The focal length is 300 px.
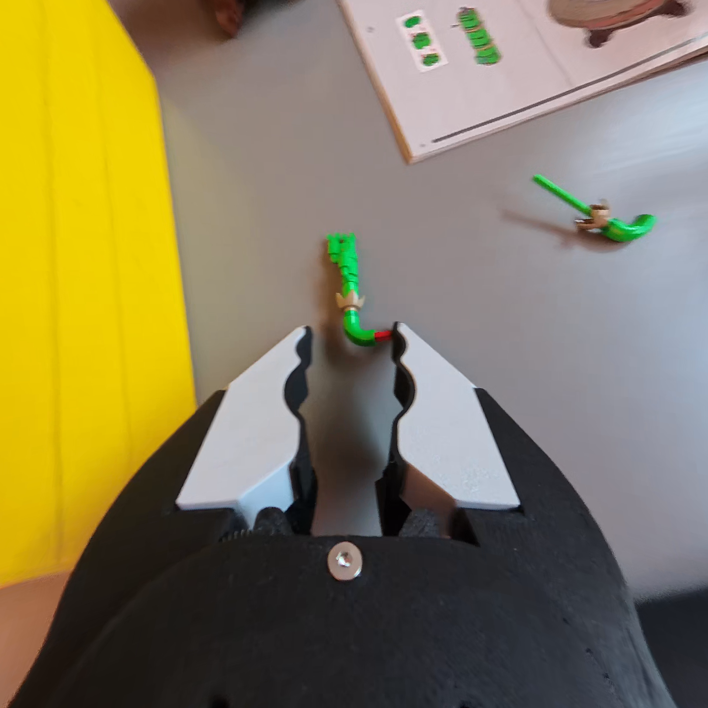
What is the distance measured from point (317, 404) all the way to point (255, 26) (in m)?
0.262

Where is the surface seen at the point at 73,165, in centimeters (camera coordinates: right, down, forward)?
(-10.7, -7.2, 11.4)

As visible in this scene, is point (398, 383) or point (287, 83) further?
point (287, 83)

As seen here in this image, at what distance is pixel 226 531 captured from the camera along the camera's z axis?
2.37 inches

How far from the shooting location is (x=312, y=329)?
6.35 inches

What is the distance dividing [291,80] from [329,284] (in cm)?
14.5

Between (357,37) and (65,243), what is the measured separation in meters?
0.215

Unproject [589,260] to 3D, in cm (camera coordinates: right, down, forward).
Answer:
(11.8, -4.7, 14.9)

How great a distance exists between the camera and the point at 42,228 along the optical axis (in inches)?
3.72

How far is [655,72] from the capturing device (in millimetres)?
162

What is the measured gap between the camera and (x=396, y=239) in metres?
0.164

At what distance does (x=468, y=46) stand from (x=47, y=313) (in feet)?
0.832

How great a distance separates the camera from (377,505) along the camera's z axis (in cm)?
14.1

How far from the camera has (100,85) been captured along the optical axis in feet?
0.466

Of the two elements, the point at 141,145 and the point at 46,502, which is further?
the point at 141,145

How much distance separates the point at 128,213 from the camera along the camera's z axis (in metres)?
0.140
